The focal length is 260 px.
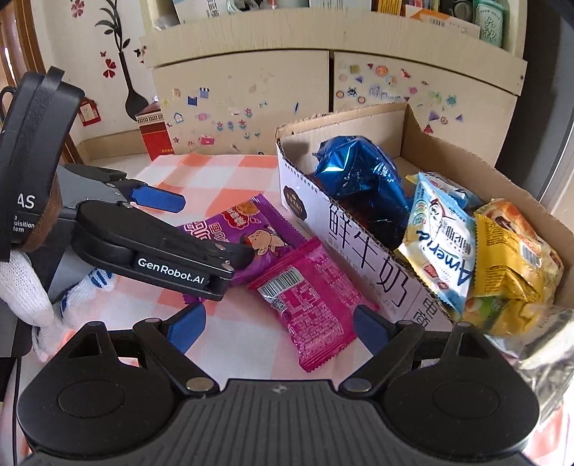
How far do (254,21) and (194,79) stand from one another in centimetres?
12.2

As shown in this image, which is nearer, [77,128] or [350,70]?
[350,70]

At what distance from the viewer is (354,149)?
0.552ft

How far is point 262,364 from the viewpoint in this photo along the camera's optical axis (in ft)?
0.567

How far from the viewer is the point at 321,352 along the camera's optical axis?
16.5 centimetres

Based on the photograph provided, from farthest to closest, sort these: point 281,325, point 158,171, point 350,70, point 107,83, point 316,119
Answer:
point 107,83
point 158,171
point 350,70
point 316,119
point 281,325

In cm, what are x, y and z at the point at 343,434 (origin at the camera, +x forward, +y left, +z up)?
(4.1, -1.2, -3.7)

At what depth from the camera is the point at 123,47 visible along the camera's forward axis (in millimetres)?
660

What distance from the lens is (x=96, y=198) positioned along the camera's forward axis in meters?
0.134

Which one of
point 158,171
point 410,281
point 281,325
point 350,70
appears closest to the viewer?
point 410,281

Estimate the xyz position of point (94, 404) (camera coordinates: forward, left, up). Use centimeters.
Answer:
(4.1, 4.1, -3.6)

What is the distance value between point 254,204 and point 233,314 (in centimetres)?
10.4

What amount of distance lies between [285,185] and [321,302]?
12.0cm

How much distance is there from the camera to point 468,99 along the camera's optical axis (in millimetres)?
241

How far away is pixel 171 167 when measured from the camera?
37.8 cm

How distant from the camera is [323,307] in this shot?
0.584 ft

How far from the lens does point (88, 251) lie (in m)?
0.097

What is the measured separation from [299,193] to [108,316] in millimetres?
208

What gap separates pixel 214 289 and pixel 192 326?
0.083 feet

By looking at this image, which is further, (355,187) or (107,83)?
(107,83)

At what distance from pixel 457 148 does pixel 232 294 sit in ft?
0.938

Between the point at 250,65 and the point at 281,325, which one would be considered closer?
the point at 281,325

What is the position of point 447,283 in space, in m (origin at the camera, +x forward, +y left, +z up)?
(0.137, -0.102, -0.023)
